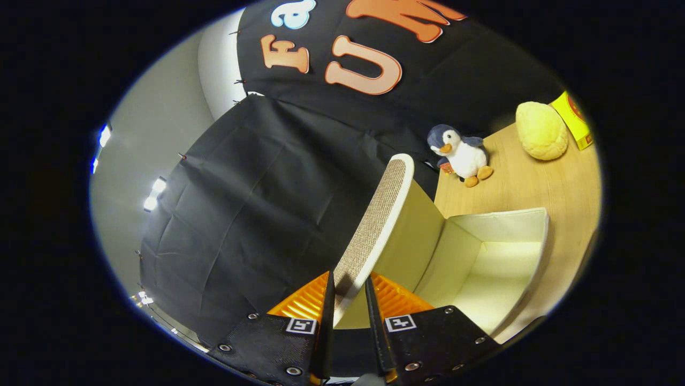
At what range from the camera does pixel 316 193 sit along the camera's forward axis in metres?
0.889

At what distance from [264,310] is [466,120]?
136.6 centimetres

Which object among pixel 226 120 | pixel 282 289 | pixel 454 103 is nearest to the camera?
pixel 454 103

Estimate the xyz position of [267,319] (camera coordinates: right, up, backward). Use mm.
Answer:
(-39, -68, -60)

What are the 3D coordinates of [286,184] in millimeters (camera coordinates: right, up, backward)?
(-319, 92, -881)

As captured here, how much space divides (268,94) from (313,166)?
0.711 metres

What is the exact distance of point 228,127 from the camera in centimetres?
91.5

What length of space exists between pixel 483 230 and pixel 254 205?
3.010 feet

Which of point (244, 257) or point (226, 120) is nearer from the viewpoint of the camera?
point (244, 257)

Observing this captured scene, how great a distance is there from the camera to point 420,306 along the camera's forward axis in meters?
0.078

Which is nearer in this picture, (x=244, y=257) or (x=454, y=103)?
(x=454, y=103)

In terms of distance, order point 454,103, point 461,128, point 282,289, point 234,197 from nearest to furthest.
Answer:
point 454,103 < point 461,128 < point 282,289 < point 234,197

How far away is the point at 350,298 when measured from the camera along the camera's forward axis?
12.2cm

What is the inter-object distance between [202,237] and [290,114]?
0.989m

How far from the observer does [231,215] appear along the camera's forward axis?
0.764 metres

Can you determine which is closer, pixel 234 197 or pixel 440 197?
pixel 440 197

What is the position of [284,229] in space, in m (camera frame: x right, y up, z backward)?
(-0.302, -0.164, -0.802)

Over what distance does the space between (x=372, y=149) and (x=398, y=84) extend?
0.463 m

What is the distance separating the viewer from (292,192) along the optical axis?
0.874 meters

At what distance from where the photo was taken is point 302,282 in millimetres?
739

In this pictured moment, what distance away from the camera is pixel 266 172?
883 mm

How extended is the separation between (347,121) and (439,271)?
96.3 centimetres

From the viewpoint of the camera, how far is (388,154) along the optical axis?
3.067 ft
